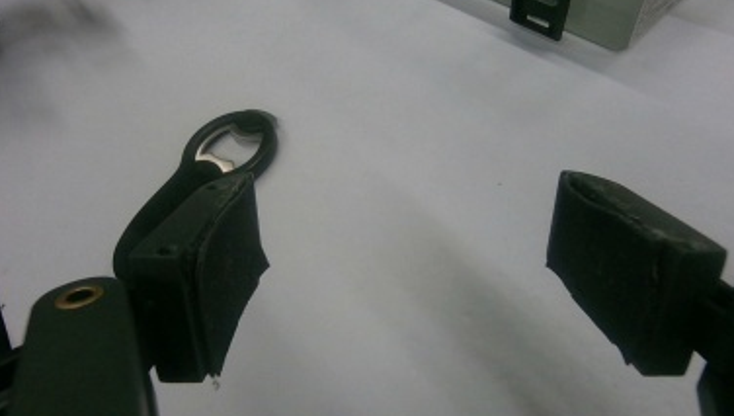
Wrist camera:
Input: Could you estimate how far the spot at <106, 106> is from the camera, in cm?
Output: 25.7 centimetres from the camera.
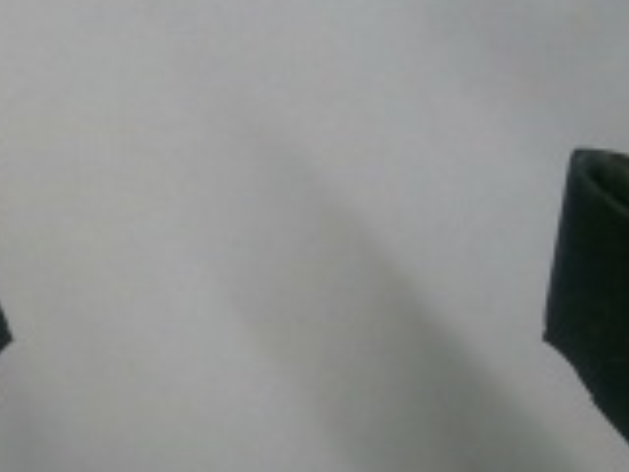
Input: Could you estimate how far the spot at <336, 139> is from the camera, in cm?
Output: 16.6 centimetres from the camera.
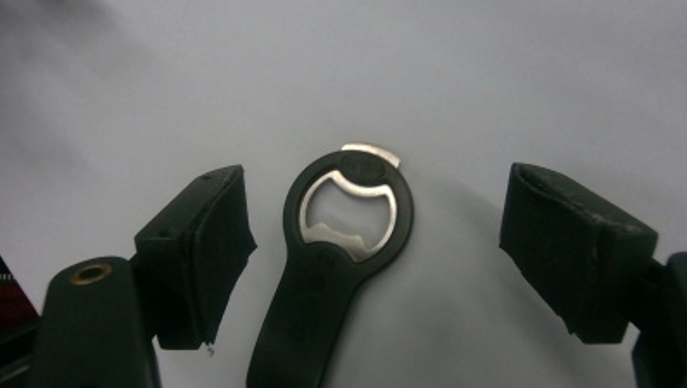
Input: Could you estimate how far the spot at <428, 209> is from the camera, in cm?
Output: 12.7 centimetres from the camera.
